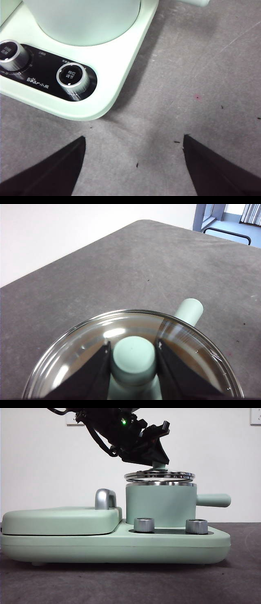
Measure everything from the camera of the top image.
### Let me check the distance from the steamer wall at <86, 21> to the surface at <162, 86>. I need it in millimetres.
143 mm

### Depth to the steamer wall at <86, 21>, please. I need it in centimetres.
20.9 cm

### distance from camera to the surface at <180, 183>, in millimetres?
234 mm

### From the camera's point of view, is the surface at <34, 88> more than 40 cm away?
nope

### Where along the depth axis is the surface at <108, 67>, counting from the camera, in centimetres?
23.4 cm

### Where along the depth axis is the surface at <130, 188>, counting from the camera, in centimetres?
23.1 cm

